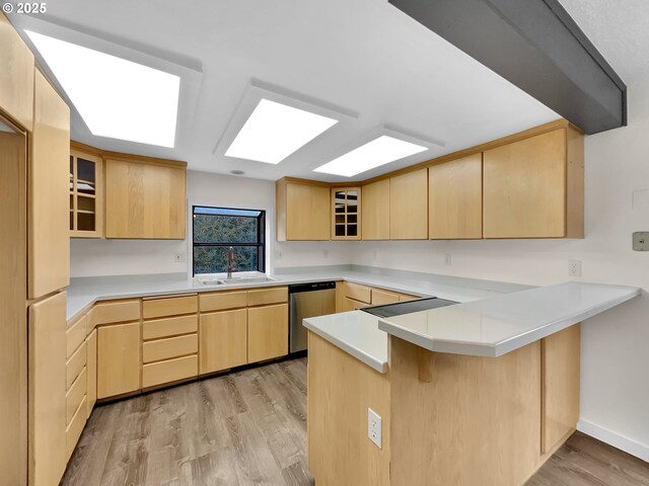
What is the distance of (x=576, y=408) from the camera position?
1943mm

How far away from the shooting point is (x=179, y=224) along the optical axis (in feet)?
9.41

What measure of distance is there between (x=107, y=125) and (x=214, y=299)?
1.69 m

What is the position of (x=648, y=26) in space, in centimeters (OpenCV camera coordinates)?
(146, -98, 122)

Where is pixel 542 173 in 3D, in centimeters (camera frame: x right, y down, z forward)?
(156, -50, 194)

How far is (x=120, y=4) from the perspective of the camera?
99cm

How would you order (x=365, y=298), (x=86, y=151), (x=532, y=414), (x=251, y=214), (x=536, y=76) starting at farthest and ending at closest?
(x=251, y=214) > (x=365, y=298) > (x=86, y=151) > (x=532, y=414) > (x=536, y=76)

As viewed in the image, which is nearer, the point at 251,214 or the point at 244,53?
the point at 244,53

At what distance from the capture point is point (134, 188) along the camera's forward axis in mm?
2641

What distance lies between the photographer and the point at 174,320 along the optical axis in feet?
8.34

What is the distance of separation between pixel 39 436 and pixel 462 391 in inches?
70.8

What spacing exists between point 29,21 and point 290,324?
289cm

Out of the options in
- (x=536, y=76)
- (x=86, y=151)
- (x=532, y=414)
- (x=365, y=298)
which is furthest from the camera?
(x=365, y=298)

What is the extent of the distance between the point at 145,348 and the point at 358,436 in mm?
2175

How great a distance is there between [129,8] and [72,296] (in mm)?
2280

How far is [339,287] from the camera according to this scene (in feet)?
11.5

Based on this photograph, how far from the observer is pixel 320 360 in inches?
53.9

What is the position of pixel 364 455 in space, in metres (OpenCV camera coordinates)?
(0.16, 0.85, 1.08)

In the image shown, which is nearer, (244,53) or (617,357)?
(244,53)

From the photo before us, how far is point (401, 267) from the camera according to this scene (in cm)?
357

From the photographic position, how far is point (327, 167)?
3.06 metres

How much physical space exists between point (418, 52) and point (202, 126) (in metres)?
1.53

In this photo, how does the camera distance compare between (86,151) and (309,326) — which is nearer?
(309,326)
